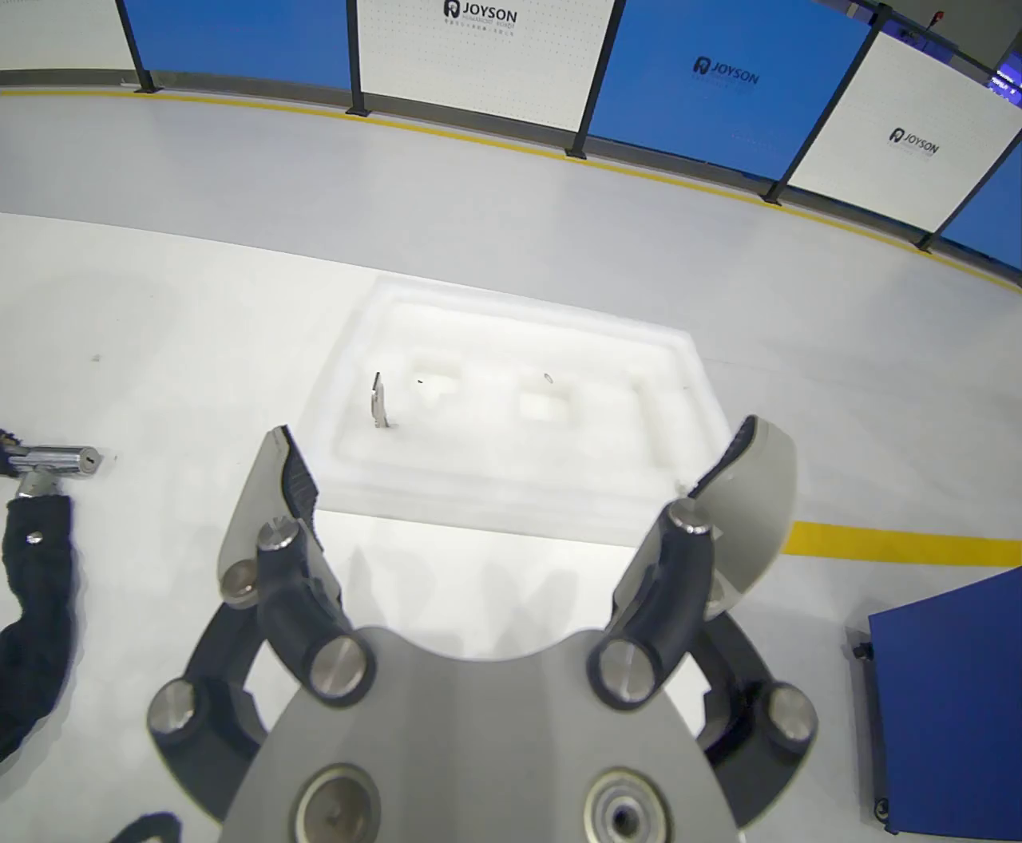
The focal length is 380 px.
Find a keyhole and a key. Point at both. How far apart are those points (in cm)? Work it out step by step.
Keyhole: at (89, 459), depth: about 23.5 cm
Key: at (378, 397), depth: about 24.7 cm
Difference across the image: about 19.6 cm
Depth difference = 24.7 - 23.5 = 1.2 cm
Total distance = sqrt(difference across the image^2 + depth difference^2) = sqrt(19.6^2 + 1.2^2) = 19.6 cm
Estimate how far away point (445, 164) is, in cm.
245.6
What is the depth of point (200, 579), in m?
0.21
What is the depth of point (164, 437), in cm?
25.9
